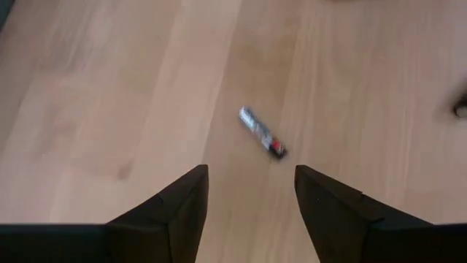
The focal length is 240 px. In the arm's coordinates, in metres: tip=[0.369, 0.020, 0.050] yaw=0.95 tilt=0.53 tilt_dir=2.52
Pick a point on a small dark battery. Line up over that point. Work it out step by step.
Small dark battery: pixel (271, 143)
Spot straight below the gripper: (250, 176)
Error right in the image ≈ 0.015 m
Error up in the image ≈ 0.022 m
Image right, in the arm's axes = (cos(yaw), sin(yaw)) = (cos(0.95), sin(0.95)) = (0.582, 0.813)
Image up, in the arm's axes = (-sin(yaw), cos(yaw)) = (-0.813, 0.582)
Move = error right × image right + error up × image up = 0.015 × (0.582, 0.813) + 0.022 × (-0.813, 0.582) = (-0.009, 0.025) m
Goal = tip + move = (0.369, 0.020) + (-0.009, 0.025) = (0.360, 0.045) m
Length of the move = √((-0.009)² + 0.025²) = 0.027 m
Lined up already (within 0.02 m)? 0.027 ≥ 0.02, so no
